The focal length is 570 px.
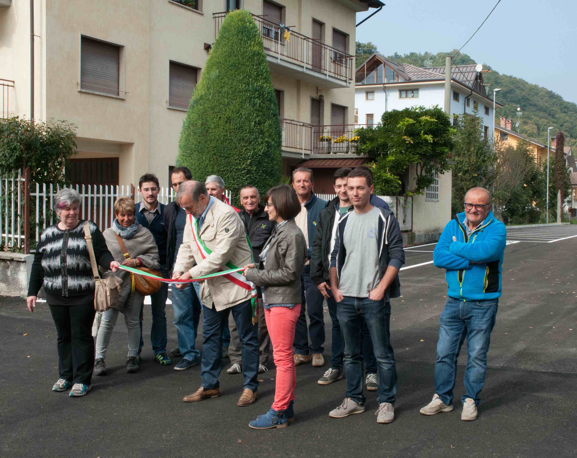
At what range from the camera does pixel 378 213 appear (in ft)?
14.1

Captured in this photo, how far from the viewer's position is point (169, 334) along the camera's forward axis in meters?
7.12

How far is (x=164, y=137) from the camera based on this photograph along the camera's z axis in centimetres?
1688

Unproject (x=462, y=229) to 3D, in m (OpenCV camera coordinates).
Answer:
(1.38, 0.00, 4.50)

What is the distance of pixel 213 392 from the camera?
4.82 metres

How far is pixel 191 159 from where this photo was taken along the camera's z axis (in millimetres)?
15469

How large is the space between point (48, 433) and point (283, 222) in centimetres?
228

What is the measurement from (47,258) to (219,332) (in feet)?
5.34

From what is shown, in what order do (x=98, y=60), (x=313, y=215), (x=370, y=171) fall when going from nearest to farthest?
(x=370, y=171), (x=313, y=215), (x=98, y=60)

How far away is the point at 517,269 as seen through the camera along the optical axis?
1363 centimetres

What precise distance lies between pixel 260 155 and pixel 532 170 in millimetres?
36669

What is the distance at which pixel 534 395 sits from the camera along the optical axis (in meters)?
4.86

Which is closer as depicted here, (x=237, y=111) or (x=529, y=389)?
(x=529, y=389)

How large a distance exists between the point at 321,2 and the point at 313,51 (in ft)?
8.01

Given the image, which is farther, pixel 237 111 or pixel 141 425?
pixel 237 111

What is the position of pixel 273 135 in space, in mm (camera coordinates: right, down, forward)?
(-420, -2563, 15602)

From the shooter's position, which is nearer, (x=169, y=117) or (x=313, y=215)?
(x=313, y=215)

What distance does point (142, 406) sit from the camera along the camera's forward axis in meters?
4.65

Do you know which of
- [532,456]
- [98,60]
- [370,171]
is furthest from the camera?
[98,60]

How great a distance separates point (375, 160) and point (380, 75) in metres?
32.8

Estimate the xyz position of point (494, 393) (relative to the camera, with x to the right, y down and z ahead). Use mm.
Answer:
(1785, 1424, 4914)

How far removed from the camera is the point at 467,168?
118 ft

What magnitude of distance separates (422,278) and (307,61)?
1273 centimetres
